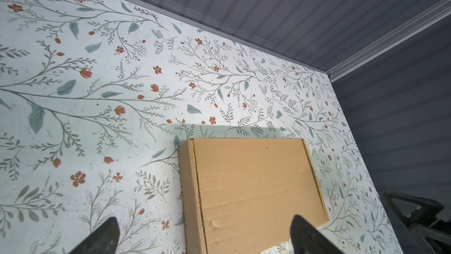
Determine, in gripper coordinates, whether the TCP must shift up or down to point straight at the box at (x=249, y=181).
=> Down
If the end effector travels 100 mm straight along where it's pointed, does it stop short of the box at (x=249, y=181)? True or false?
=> True
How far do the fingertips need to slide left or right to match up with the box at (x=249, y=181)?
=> Right by 0.076 m
